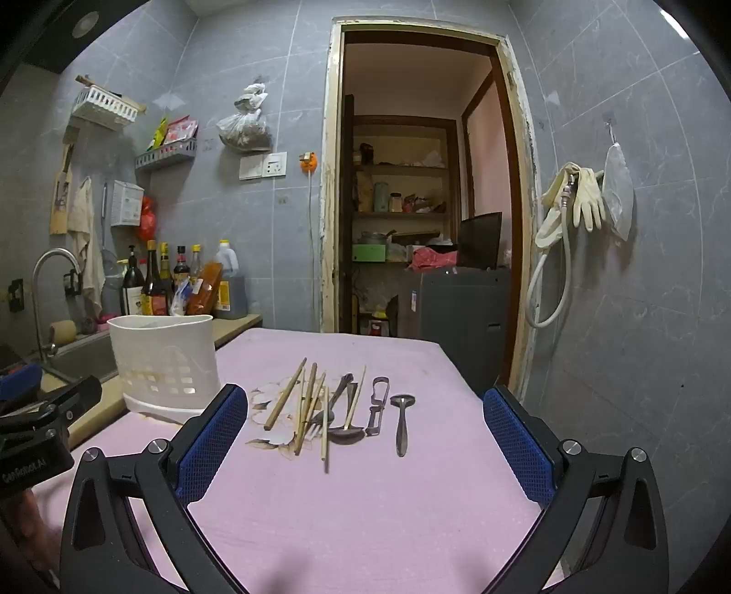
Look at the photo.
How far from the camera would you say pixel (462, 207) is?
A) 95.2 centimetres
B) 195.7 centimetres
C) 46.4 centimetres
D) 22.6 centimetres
B) 195.7 centimetres
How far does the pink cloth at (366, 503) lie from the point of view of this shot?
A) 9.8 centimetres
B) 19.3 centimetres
B) 19.3 centimetres
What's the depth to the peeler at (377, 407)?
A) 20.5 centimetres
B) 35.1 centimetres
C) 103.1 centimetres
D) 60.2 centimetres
B) 35.1 centimetres
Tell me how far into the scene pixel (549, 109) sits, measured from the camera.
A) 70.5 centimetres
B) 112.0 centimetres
A) 70.5 centimetres
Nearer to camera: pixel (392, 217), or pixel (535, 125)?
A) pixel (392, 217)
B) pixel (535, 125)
B) pixel (535, 125)
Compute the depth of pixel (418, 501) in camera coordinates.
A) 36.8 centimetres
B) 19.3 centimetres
B) 19.3 centimetres
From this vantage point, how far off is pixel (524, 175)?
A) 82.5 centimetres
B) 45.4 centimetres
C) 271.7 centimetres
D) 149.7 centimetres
A) 82.5 centimetres
